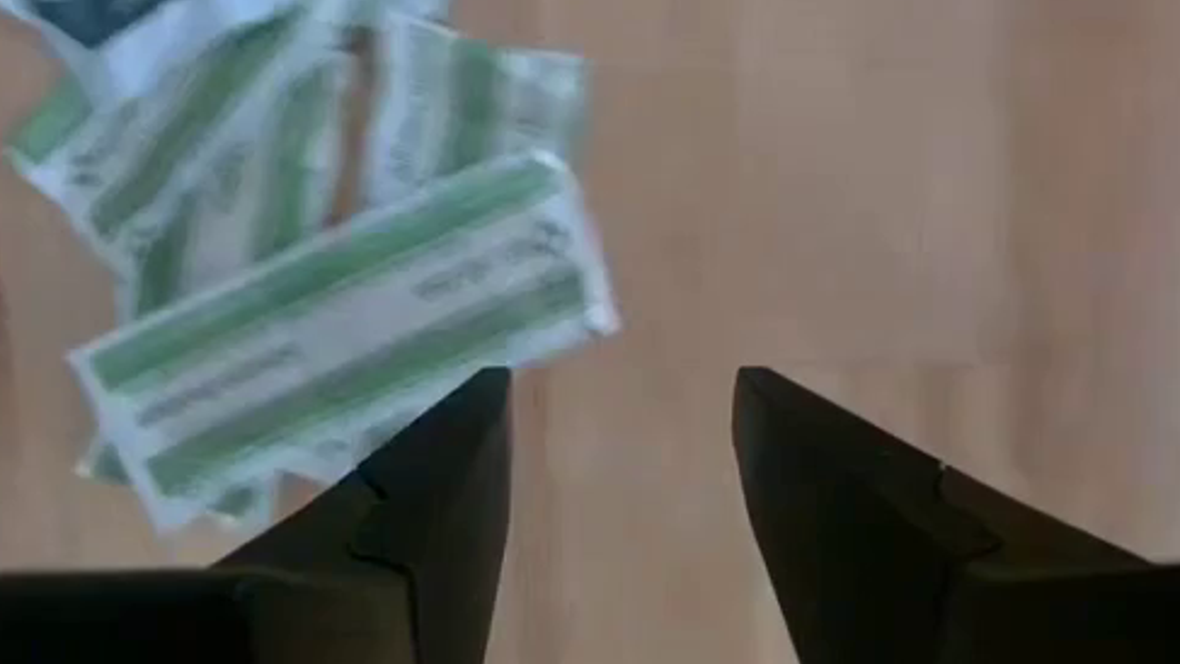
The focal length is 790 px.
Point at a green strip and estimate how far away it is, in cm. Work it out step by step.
Location: (461, 338)
Edge pixels: (153, 479), (583, 283)
Size in the image = √((583 - 153)² + (479 - 283)²) = 473 px
Physical size ≈ 8.5 cm
Depth = focal length × physical size / size in the image = 790 × 8.5 / 473 = 14.2 cm
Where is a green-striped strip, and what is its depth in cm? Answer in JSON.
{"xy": [64, 112], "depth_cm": 13.3}
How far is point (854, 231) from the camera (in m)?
0.135
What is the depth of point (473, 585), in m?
0.079
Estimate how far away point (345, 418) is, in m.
0.137
